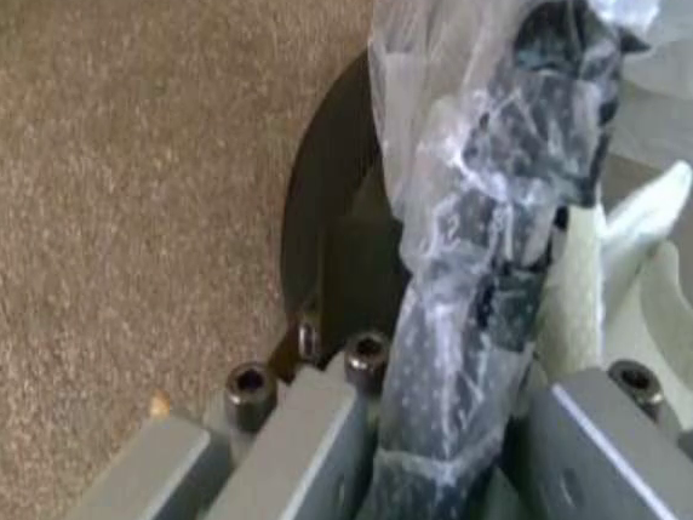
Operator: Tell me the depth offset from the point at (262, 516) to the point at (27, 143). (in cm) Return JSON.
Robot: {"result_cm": 22.6}
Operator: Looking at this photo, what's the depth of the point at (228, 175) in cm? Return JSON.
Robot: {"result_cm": 32.8}
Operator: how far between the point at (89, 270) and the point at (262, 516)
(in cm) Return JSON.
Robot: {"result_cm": 26.3}
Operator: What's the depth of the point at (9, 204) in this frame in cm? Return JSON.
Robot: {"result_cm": 29.7}
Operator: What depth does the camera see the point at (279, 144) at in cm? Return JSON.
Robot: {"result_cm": 33.6}
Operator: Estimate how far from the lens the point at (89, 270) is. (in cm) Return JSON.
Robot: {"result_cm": 30.6}
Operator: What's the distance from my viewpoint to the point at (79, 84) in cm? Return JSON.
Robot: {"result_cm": 30.9}
